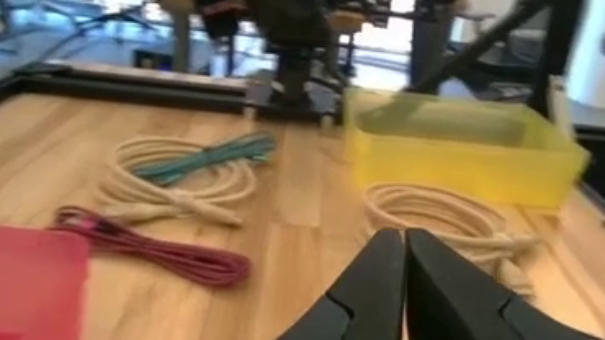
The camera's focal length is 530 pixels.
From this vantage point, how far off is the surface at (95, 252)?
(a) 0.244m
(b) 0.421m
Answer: (b)
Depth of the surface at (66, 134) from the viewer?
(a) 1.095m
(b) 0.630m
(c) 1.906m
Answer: (b)
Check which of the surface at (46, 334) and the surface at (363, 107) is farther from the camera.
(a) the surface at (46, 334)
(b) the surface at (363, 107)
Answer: (b)
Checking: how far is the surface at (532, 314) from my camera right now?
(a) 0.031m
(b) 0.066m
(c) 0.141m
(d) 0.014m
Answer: (b)
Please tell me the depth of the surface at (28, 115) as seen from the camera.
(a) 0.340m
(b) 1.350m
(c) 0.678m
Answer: (c)
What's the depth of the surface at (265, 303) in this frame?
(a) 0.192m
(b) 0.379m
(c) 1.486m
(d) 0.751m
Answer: (b)
